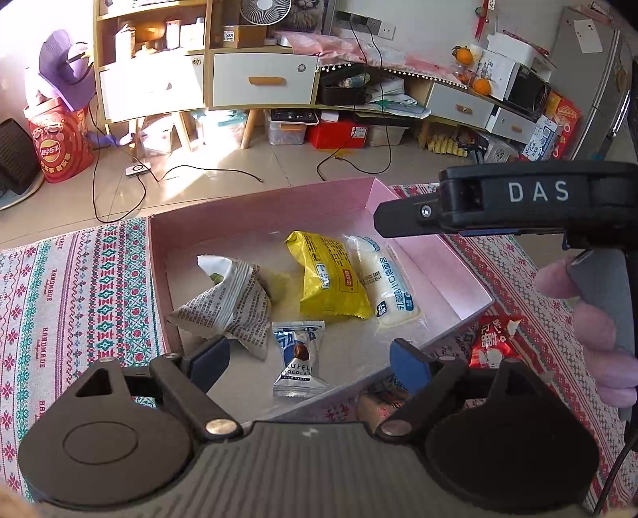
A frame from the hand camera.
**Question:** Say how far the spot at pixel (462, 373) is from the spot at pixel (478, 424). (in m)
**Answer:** 0.032

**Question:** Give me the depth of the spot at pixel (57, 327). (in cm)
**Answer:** 19.1

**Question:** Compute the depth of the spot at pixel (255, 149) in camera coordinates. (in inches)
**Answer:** 43.0

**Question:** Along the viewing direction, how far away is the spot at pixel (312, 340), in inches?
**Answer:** 8.3

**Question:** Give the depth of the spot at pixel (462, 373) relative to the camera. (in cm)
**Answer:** 8.5

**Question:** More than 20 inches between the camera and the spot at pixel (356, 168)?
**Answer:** Yes

